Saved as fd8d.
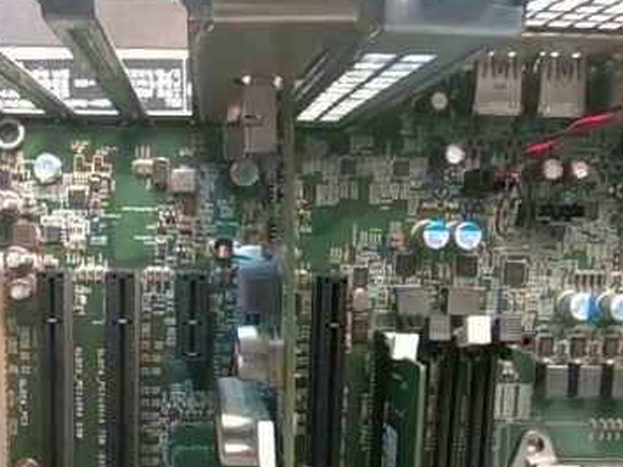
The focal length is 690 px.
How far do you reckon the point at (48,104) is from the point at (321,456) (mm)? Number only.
129
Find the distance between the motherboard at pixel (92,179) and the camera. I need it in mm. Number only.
200
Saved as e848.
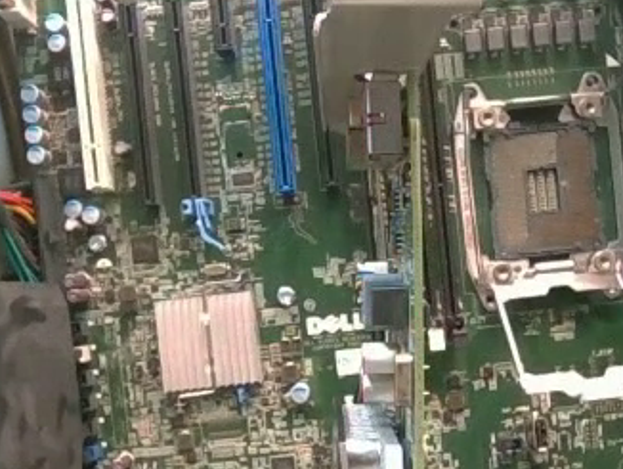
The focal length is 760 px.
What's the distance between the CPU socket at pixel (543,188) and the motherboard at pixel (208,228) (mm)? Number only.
152
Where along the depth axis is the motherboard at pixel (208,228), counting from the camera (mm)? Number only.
335
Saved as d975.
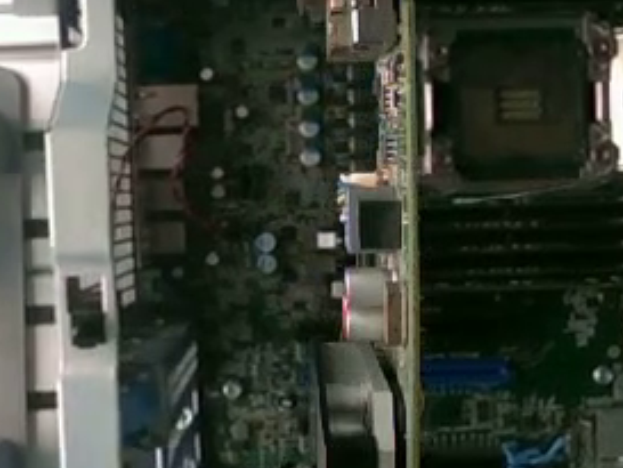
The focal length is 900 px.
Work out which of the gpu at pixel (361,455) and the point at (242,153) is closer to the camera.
gpu at pixel (361,455)
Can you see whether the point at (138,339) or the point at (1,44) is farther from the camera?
point at (1,44)
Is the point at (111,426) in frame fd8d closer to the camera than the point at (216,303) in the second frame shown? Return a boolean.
True
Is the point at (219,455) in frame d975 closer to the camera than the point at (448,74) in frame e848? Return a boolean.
False
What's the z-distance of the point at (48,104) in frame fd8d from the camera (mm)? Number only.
175
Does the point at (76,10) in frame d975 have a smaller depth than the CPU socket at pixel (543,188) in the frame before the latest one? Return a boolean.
True
